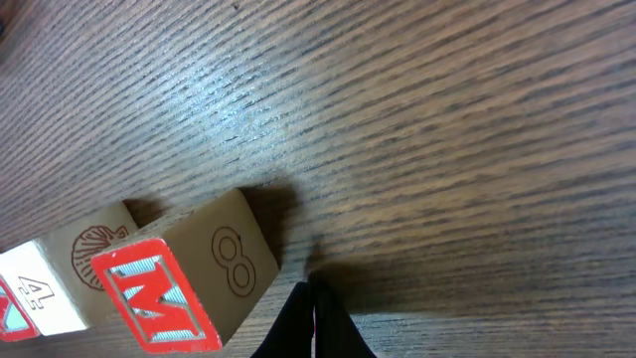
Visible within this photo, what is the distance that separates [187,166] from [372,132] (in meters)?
0.06

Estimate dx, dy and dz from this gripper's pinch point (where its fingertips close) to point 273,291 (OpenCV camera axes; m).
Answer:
(-0.013, 0.001, 0.008)

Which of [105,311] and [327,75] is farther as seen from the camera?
[105,311]

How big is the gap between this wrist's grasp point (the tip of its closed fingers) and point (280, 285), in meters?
0.01

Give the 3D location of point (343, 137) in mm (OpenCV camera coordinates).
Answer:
(7, -10, 78)

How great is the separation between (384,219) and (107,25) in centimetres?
9.4

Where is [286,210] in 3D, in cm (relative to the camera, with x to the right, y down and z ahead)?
(-0.8, 0.9, 9.1)

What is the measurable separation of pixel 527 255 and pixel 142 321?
0.09m

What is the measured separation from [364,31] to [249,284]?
0.218 ft

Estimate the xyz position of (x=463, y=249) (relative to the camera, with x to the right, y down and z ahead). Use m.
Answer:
(0.035, 0.017, 0.077)

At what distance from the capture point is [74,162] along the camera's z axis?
0.383 ft

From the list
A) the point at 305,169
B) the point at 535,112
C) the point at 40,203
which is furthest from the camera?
the point at 40,203

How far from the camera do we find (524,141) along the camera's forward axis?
0.214 feet

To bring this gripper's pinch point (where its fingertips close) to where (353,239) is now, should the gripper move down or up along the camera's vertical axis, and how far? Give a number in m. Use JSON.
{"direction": "up", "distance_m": 0.019}

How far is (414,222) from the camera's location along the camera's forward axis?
0.259 ft

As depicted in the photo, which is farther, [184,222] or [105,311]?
[105,311]

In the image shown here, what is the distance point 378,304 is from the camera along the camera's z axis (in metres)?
0.09

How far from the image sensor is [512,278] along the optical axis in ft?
0.25

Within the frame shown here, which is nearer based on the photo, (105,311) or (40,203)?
(105,311)

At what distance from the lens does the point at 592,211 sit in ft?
0.21

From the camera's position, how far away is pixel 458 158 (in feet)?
0.23

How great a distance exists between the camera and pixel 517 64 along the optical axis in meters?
0.06

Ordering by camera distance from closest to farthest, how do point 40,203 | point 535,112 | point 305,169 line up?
point 535,112, point 305,169, point 40,203

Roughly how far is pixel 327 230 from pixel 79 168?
3.75 inches

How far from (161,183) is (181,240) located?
43 mm

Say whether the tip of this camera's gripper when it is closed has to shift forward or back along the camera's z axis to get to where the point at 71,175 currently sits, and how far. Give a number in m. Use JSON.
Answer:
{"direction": "forward", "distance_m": 0.025}

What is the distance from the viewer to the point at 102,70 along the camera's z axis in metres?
0.10
